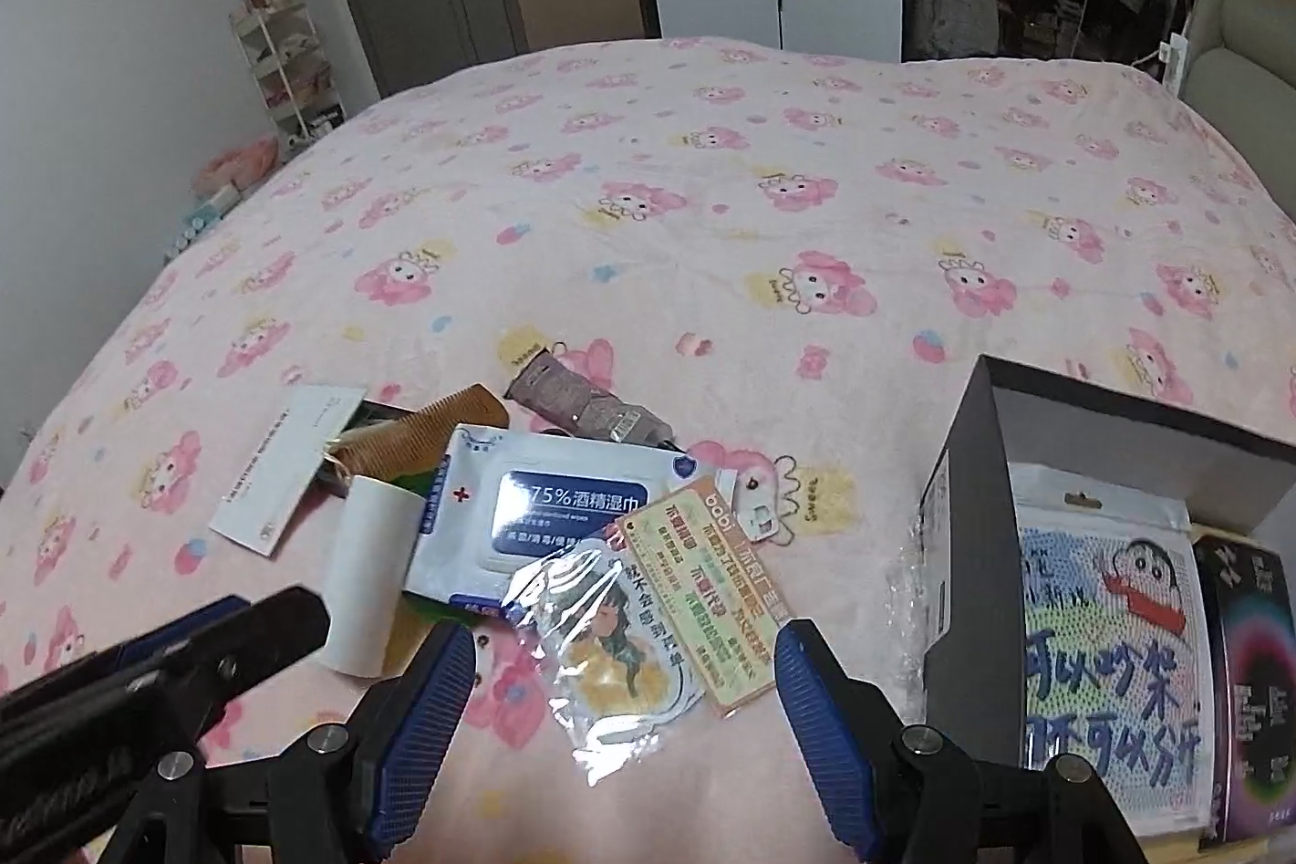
If the robot picked up the brown sachet, it would carry it to the dark open box at (959, 548) by moving it to the right in the frame.
In the photo, the white tube appears, relative to the dark open box at (959, 548), more to the left.
To place the white tube at the orange card, the robot would have to move it horizontally to the right in the image.
The way the orange card must go, vertically in the frame, to land at the brown sachet is up.
the on-screen vertical direction for getting the dark open box at (959, 548) to the brown sachet is up
The way the brown sachet must go, vertically in the frame, to land at the white tube is down.
the brown sachet is the destination; in depth from the camera, the dark open box at (959, 548) goes farther
